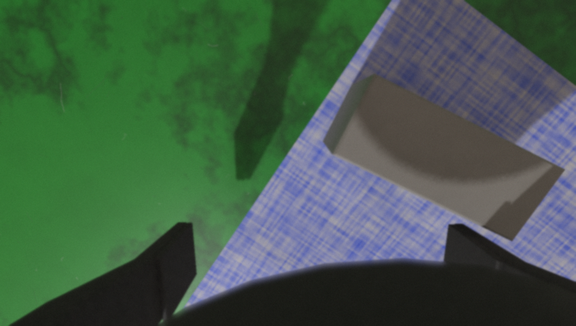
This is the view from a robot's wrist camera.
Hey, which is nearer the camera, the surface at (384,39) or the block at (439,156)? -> The block at (439,156).
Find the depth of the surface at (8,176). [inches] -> 5.2 in.
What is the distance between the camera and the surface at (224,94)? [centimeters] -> 11.8 cm.
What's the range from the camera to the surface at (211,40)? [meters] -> 0.113 m.
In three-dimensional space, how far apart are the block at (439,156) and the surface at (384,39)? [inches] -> 2.3 in.
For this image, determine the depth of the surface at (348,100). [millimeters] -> 101 mm.
